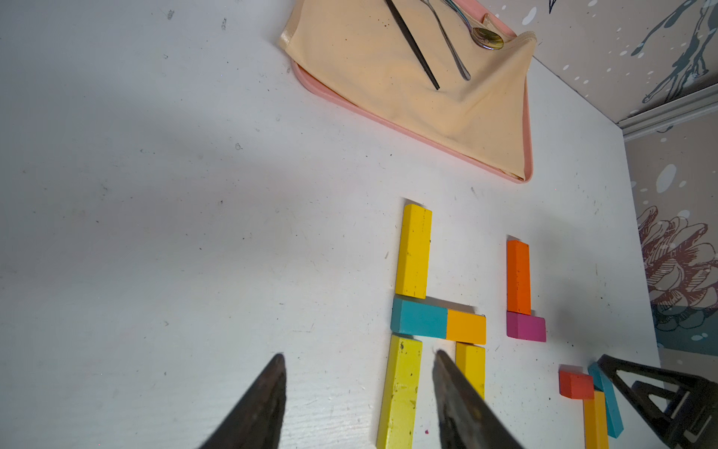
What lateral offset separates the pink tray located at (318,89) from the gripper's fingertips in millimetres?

left by 39

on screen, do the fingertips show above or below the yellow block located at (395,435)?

above

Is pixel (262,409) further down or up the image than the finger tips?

down

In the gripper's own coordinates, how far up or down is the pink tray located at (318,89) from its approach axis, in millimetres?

up by 83

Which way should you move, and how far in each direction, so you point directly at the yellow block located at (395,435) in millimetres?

right by 33, down by 166

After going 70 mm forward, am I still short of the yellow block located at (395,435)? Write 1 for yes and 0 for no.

0

